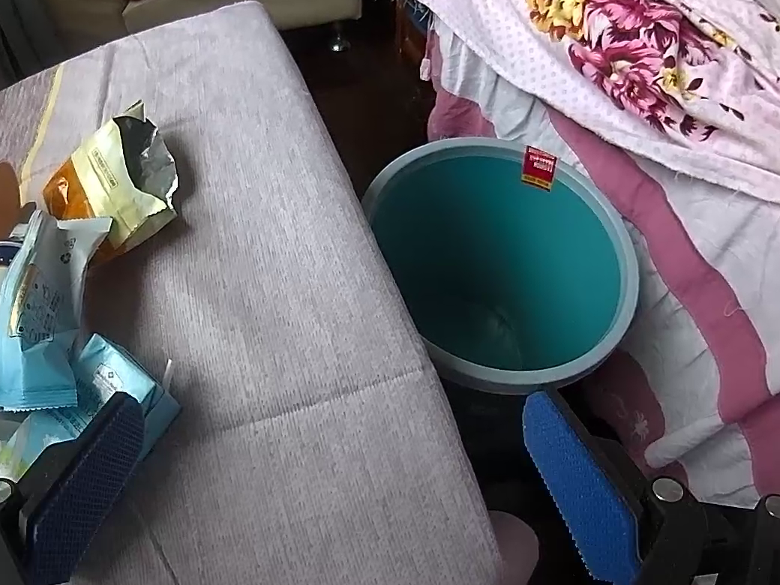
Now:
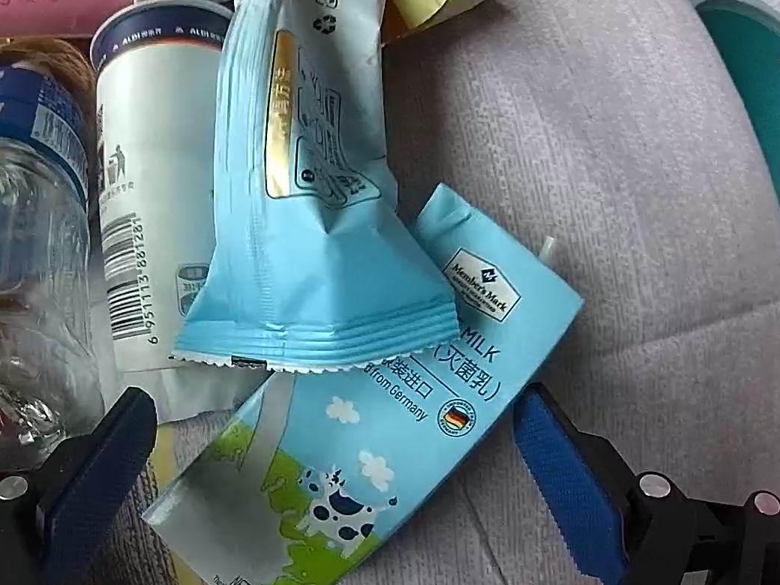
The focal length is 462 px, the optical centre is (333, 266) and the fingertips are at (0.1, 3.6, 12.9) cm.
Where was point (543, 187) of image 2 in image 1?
[185, 335]
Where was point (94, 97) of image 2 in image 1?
out of view
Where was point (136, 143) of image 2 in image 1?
out of view
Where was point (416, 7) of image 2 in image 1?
[121, 238]
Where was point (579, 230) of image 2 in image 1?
[204, 357]
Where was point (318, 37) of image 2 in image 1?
[59, 265]
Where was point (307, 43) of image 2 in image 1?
[47, 270]
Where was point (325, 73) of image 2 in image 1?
[57, 285]
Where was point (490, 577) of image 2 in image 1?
[166, 576]
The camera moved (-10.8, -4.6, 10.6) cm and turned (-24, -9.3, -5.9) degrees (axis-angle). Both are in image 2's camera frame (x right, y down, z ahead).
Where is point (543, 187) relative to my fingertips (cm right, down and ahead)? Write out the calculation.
Same point in image 1: (185, 335)
Lens distortion: too large to triangulate
Depth by eye ≈ 14.0 cm
Right of the camera ≈ 6.9 cm
Down from the camera ≈ -2.6 cm
From the fingertips = (right, down, depth) - fingertips = (6.9, -2.6, 14.0) - (0.1, 3.6, 12.9) = (6.8, -6.2, 1.1) cm
Between the fingers? no
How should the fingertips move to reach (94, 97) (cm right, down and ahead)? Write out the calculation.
Same point in image 1: out of view, so can't triangulate
Depth by eye ≈ 13.8 cm
Right of the camera ≈ -8.3 cm
Down from the camera ≈ -5.9 cm
From the fingertips = (right, down, depth) - fingertips = (-8.3, -5.9, 13.8) - (0.1, 3.6, 12.9) = (-8.4, -9.5, 0.9) cm
Between the fingers? no
